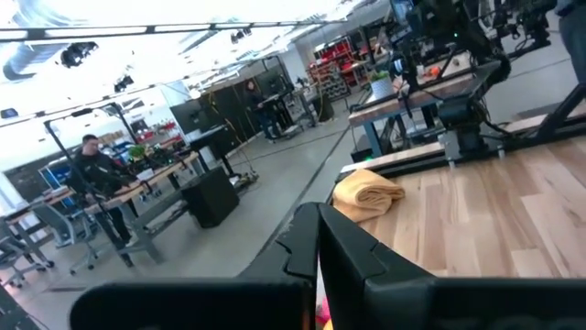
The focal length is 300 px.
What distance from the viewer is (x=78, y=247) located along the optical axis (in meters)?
4.388

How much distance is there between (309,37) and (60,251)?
5.446 meters

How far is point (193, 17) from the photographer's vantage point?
4023 millimetres

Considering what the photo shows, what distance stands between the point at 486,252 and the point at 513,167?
0.929ft

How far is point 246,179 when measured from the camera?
437.3 centimetres

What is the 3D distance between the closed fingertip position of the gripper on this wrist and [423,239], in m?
0.490

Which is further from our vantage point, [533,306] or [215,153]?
[215,153]

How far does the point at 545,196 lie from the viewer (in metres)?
0.506

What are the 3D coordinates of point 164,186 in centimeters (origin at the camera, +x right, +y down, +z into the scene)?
(-169.1, 24.2, 381.7)

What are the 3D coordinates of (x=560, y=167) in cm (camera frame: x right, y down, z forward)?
(50.8, -0.1, 56.1)

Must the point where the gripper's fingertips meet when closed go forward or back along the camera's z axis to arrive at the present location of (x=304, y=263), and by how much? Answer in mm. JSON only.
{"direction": "back", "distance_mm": 47}

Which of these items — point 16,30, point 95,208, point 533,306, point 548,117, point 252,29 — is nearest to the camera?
point 533,306

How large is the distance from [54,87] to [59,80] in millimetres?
120

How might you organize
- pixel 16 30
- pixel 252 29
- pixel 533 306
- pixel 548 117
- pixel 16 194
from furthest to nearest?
pixel 252 29
pixel 16 194
pixel 16 30
pixel 548 117
pixel 533 306

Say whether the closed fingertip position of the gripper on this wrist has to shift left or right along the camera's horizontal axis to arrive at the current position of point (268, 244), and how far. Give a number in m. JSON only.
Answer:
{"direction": "left", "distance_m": 0.253}

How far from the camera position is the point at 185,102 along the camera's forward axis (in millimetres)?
4273

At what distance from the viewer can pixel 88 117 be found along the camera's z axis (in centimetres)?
406.0

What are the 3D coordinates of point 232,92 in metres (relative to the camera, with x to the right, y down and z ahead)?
(-1.107, -1.322, 5.188)

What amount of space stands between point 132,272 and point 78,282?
0.776 meters

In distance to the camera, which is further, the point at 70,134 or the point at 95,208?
the point at 70,134

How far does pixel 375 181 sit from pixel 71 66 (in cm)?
503.5

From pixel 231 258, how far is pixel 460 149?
7.778 ft

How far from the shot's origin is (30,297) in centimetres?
358.4

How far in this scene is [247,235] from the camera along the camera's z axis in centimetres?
300.0

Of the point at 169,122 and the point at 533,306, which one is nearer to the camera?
the point at 533,306

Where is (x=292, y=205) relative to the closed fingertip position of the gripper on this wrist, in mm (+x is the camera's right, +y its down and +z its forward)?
(-41, 392, 3111)

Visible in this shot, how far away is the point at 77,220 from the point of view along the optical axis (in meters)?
3.838
